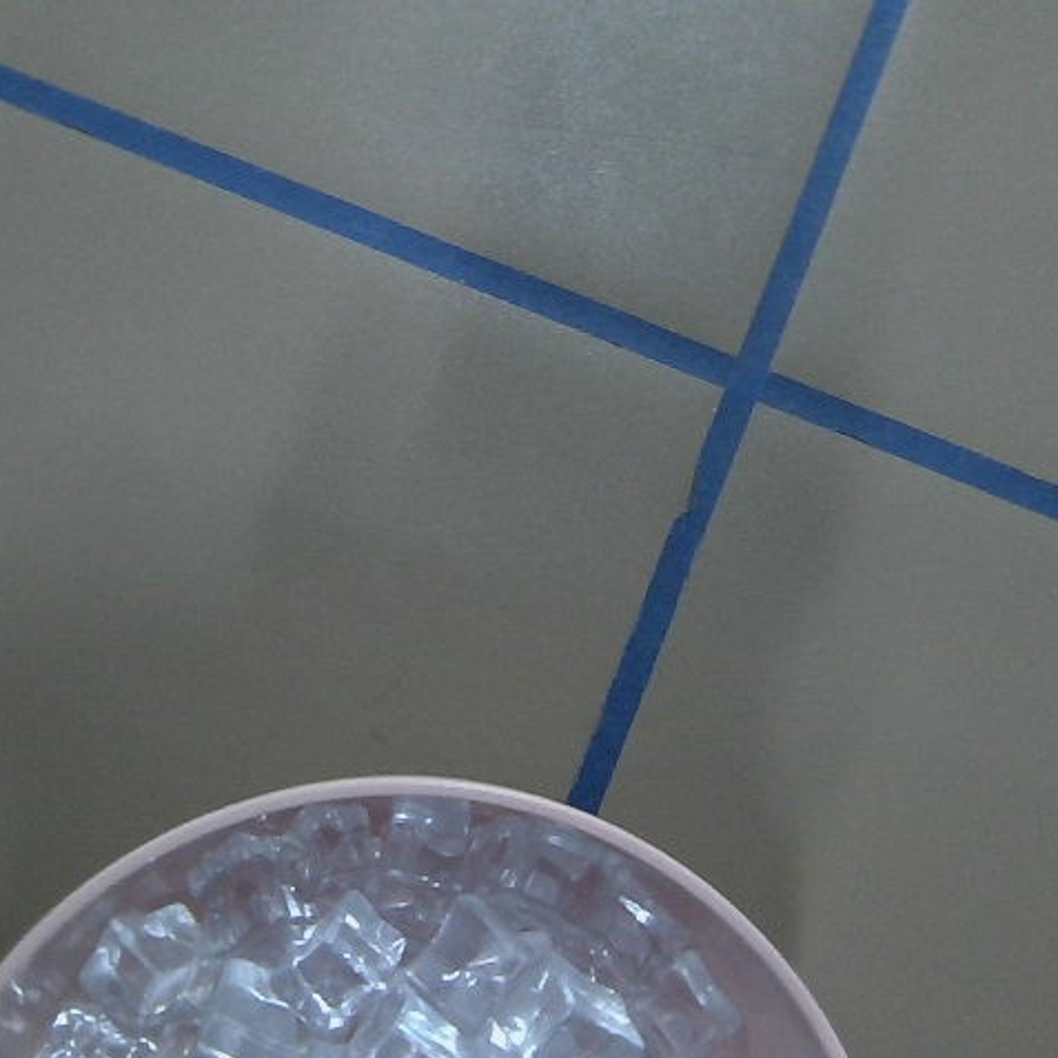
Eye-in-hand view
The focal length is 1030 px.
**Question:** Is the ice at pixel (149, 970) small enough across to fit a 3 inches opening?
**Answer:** Yes

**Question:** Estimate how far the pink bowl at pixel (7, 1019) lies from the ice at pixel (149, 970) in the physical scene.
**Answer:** 1.4 inches

